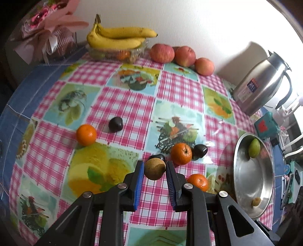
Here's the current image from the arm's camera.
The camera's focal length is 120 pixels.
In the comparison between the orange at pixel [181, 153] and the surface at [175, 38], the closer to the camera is the orange at pixel [181, 153].
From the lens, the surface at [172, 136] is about 22.1 centimetres away.
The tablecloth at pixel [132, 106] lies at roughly 23.1 centimetres from the camera.
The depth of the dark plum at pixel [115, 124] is 18.9 centimetres.
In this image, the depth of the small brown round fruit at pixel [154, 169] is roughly 12.1 centimetres.
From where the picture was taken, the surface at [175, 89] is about 27.8 centimetres away.
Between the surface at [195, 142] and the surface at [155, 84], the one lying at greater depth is the surface at [155, 84].
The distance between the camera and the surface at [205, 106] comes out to 27.7 centimetres.
